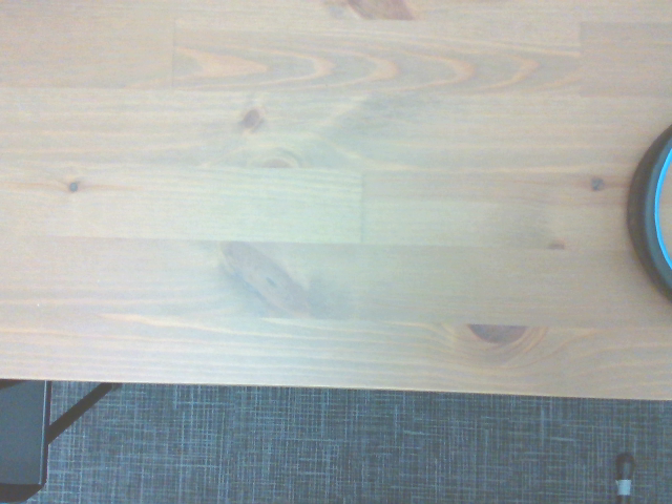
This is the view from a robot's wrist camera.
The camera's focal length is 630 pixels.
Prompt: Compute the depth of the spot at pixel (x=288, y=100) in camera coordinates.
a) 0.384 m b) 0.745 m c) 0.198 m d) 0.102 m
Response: a

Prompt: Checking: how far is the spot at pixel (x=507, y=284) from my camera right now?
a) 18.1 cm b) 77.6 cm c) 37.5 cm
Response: c

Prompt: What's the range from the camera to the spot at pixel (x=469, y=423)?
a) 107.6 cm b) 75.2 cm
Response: a

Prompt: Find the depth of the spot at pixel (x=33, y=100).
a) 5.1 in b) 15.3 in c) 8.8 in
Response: b

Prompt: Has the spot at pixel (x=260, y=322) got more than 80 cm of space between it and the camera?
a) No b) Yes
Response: a

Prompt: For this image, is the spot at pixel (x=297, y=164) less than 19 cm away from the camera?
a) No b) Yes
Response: a

